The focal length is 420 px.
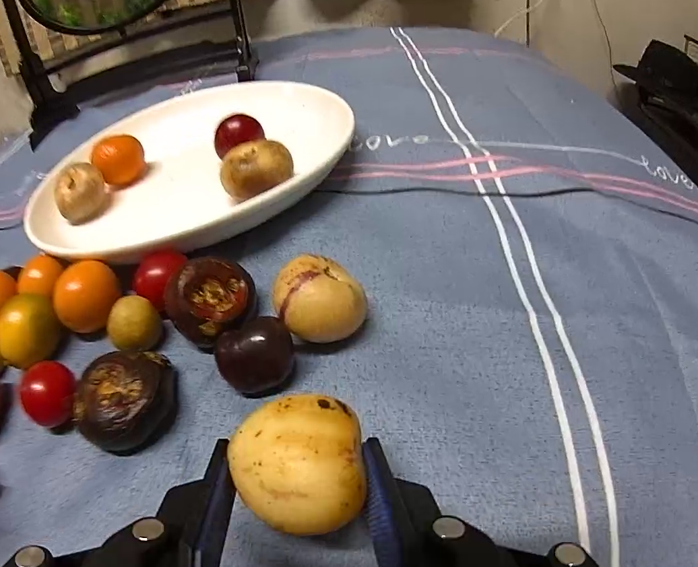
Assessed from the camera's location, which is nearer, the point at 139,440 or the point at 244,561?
the point at 244,561

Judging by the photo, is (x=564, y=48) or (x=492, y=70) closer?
(x=492, y=70)

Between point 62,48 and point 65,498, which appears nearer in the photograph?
point 65,498

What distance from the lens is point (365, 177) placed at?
26.8 centimetres

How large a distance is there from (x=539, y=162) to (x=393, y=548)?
0.273 metres

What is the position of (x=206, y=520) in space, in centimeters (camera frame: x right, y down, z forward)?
(-2.9, 4.8, 7.1)

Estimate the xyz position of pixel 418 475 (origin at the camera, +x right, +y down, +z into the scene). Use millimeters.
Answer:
(25, 65, 131)

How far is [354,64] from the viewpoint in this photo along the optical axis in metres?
0.461

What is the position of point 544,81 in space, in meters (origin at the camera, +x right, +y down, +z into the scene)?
(0.238, -0.249, 0.417)

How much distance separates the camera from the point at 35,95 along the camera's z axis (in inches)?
18.41

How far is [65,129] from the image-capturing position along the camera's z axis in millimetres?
476

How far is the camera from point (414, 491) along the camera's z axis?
0.085 m

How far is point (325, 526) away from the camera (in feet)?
0.277

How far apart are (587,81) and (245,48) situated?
1101 mm

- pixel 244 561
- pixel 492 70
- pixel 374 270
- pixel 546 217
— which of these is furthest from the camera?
pixel 492 70

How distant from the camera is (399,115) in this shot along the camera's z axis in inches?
13.29

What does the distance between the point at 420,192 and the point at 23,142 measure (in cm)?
62.7

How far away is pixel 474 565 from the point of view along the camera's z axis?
0.059 meters

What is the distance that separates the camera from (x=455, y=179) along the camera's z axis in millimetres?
258

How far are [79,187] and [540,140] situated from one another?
350 mm

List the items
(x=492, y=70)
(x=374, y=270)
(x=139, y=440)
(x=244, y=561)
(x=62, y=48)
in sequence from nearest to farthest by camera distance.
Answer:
(x=244, y=561) → (x=139, y=440) → (x=374, y=270) → (x=492, y=70) → (x=62, y=48)

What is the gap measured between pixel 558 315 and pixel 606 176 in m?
0.152

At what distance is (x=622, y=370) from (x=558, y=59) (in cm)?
123.4
